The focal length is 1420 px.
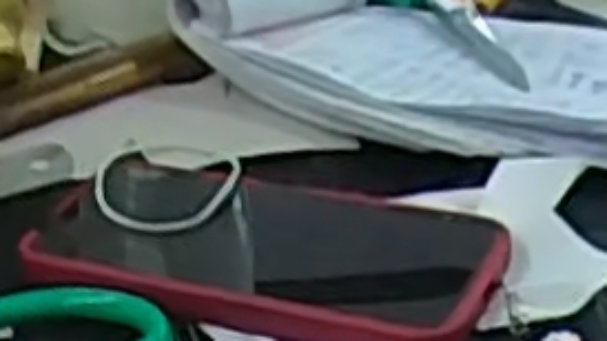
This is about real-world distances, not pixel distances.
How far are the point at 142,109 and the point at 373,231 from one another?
152 mm

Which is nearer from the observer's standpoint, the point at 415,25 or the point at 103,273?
the point at 103,273

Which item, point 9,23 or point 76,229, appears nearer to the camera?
point 76,229

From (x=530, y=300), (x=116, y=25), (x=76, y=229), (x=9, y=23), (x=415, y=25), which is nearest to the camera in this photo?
(x=530, y=300)

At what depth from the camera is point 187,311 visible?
1.593 ft

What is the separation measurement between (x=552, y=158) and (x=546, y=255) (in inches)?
2.51

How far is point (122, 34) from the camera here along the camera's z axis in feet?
2.489

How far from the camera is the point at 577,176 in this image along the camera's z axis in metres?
0.556

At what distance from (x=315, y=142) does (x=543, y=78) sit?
0.373ft

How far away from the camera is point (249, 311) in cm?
47.8

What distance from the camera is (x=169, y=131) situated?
61.1cm

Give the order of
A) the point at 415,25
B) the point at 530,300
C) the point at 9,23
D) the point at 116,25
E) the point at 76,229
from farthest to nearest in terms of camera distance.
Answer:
the point at 116,25, the point at 415,25, the point at 9,23, the point at 76,229, the point at 530,300

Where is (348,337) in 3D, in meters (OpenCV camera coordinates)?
(0.015, 0.054, 0.466)

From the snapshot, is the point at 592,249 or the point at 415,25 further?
the point at 415,25

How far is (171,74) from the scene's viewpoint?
0.658 meters

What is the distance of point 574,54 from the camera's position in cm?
66.0

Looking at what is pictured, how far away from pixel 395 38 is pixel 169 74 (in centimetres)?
10.6

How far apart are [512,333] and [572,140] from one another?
0.385 feet

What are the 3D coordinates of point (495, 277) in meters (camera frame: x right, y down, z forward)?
(0.064, 0.036, 0.485)

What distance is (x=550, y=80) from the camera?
2.108ft

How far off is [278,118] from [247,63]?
0.031 meters

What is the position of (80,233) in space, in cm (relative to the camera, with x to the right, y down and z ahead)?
(-8.6, 2.5, 54.7)

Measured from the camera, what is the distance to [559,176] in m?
0.550
